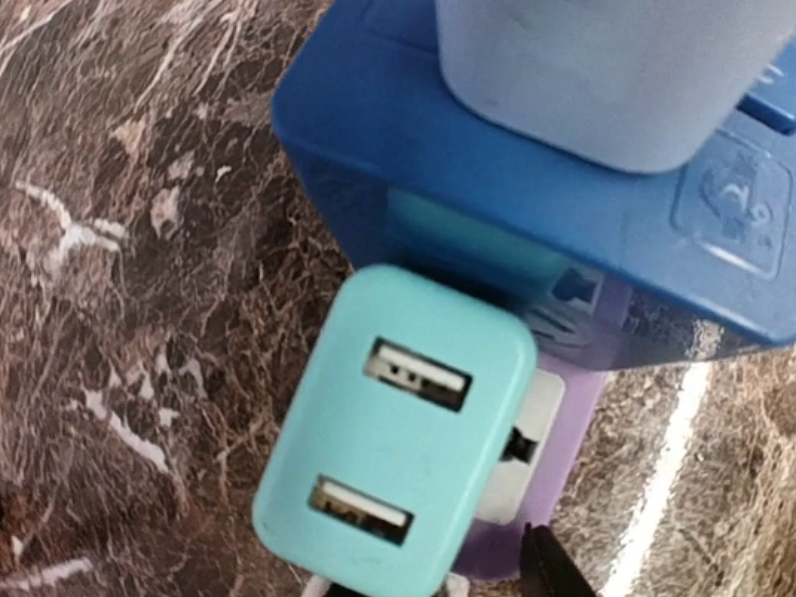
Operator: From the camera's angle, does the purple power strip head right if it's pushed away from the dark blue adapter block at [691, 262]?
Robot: no
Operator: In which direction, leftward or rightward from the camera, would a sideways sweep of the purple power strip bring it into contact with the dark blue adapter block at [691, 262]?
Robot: rightward
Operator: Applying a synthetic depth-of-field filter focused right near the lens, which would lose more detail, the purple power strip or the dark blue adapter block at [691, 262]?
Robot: the purple power strip
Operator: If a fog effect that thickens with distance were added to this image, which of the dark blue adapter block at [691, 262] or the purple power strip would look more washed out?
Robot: the purple power strip
